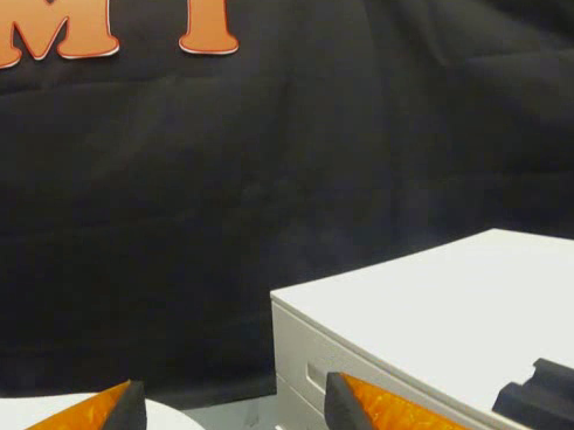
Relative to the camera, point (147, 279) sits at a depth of 102.2 cm.
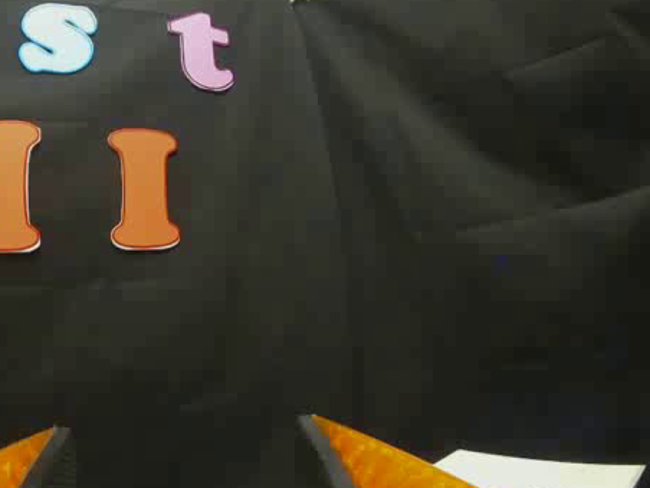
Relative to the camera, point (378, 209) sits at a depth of 138.5 cm.
